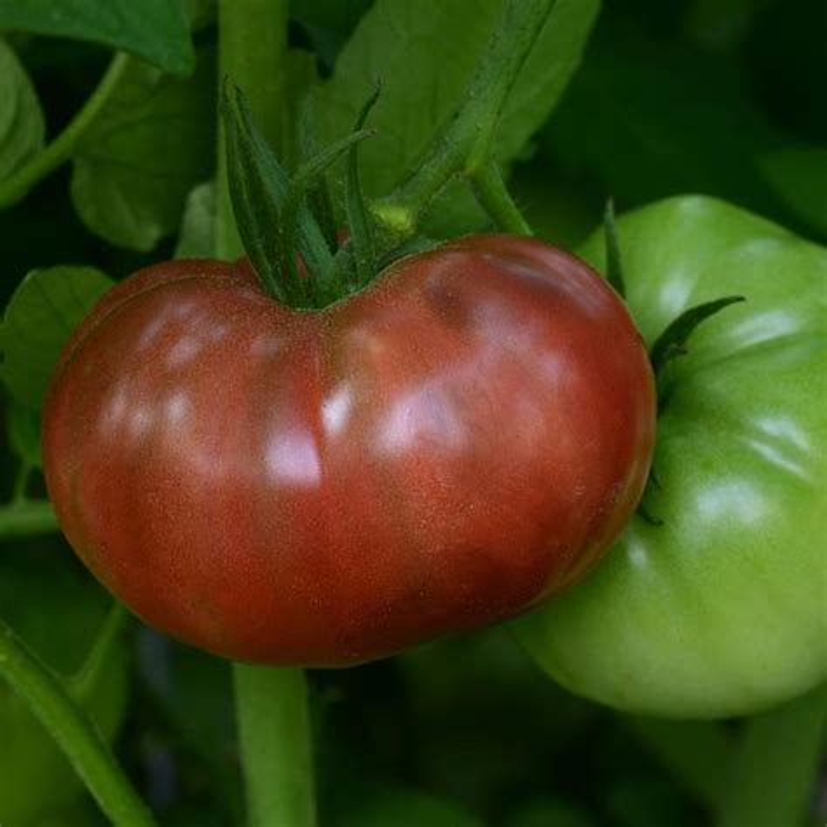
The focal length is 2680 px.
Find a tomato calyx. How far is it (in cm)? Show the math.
Location: (290, 213)
Opposite edges: (227, 82), (330, 302)
Size in pixels = √((330 − 227)² + (302 − 82)²) = 243 px
True size ≈ 4.2 cm
Distance from the camera = focal length × true size ÷ size in pixels = 2680 × 4.2 ÷ 243 = 46.3 cm
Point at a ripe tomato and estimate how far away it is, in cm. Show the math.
Location: (348, 451)
Opposite edges: (49, 482), (651, 414)
Size in pixels = √((651 − 49)² + (482 − 414)²) = 606 px
True size ≈ 10.1 cm
Distance from the camera = focal length × true size ÷ size in pixels = 2680 × 10.1 ÷ 606 = 44.7 cm
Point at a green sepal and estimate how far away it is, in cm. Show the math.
Location: (255, 192)
Opposite edges: (225, 82), (280, 300)
Size in pixels = √((280 − 225)² + (300 − 82)²) = 225 px
True size ≈ 3.8 cm
Distance from the camera = focal length × true size ÷ size in pixels = 2680 × 3.8 ÷ 225 = 45.3 cm
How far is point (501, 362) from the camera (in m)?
0.441
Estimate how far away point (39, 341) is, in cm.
52.7
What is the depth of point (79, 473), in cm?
45.8
